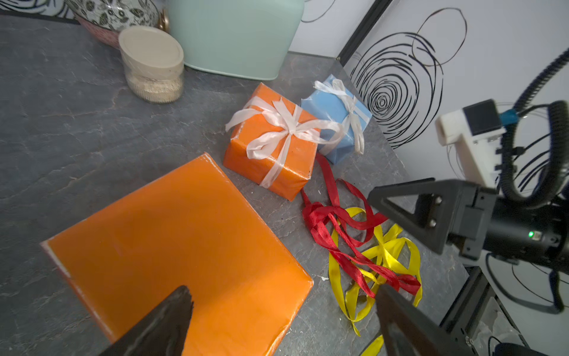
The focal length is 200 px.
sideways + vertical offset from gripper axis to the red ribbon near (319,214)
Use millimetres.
66 millimetres right; 127 millimetres down
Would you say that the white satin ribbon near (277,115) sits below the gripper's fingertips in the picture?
no
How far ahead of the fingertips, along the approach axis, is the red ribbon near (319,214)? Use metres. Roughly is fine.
0.23 metres
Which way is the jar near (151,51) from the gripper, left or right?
left
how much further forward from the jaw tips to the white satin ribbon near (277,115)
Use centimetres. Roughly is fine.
27 centimetres
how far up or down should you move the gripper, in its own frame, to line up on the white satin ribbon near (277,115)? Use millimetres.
30 millimetres up
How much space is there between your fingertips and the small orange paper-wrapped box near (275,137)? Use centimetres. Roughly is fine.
24 centimetres
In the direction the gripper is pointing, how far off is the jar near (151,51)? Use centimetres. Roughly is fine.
27 centimetres
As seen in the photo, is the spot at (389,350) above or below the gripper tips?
below
